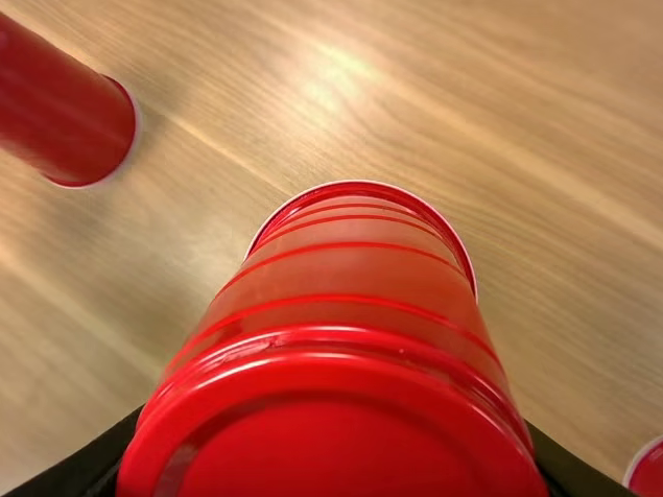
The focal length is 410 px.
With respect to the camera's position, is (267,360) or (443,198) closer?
(267,360)

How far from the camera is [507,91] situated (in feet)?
0.984

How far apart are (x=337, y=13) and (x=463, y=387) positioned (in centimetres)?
33.0

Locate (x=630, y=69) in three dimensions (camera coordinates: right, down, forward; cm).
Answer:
(21.7, -13.1, 29.6)

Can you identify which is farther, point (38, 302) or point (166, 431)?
point (38, 302)

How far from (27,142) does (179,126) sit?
10.0cm

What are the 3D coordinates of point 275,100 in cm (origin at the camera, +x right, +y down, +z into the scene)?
(-4.3, -11.4, 31.1)

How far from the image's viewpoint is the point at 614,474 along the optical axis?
0.876 feet

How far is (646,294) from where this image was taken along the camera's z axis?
0.912 ft

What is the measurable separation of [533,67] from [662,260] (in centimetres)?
16.5

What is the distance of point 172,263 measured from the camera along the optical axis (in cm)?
30.3

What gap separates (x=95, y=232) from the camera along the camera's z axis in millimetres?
309

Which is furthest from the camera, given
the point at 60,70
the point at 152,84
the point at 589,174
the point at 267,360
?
the point at 152,84

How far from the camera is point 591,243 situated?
11.18 inches

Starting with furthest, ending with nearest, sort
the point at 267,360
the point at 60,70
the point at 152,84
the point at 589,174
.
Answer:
the point at 152,84 → the point at 589,174 → the point at 60,70 → the point at 267,360

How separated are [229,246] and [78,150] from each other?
12.4 cm

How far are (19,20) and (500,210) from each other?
41.9cm

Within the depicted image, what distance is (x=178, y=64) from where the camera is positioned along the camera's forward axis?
0.320 m

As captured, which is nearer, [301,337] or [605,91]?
[301,337]

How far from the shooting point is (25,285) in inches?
12.13

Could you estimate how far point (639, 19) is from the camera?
0.299 metres

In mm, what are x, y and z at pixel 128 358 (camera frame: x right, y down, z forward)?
(-150, 82, 297)

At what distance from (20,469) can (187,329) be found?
0.529ft
